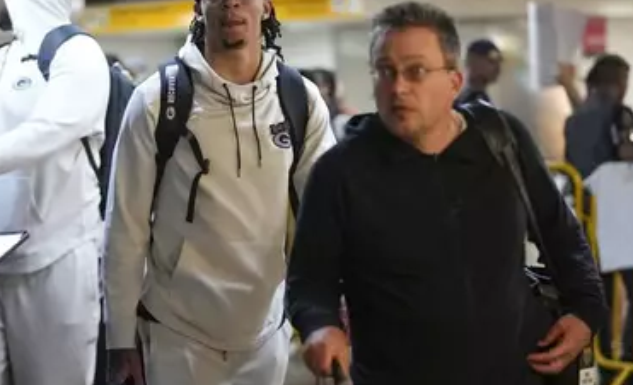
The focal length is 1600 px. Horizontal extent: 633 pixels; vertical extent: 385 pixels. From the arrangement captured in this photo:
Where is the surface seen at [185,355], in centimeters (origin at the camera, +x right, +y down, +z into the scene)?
(-39, 48, 472)

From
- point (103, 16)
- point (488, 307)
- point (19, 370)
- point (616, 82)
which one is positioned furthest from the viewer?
point (103, 16)

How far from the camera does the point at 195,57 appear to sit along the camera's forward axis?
15.5 feet

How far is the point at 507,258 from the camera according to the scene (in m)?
3.89

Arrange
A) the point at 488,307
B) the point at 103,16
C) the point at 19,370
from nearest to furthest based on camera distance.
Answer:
the point at 488,307, the point at 19,370, the point at 103,16

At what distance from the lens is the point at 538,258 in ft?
13.9

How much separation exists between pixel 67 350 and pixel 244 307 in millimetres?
1264

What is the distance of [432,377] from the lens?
3830 mm

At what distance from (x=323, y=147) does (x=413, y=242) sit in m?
1.13

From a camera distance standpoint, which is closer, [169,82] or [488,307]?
[488,307]

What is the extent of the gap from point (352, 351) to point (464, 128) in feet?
2.03

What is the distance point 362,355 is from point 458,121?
623mm

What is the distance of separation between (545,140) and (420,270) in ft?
30.7

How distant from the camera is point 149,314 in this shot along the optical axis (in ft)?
15.7

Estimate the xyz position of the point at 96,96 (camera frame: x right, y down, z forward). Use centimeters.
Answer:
(-79, -35, 573)

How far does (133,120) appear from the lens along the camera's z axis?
15.4 feet

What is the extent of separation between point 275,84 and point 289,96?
2.2 inches

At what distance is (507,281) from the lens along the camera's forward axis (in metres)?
3.89

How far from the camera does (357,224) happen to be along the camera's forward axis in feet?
12.7

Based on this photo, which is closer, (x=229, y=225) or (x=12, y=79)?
(x=229, y=225)

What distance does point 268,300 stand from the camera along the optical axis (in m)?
4.79

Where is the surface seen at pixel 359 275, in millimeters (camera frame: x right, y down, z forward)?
(103, 201, 3906)

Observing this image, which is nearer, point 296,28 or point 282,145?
point 282,145
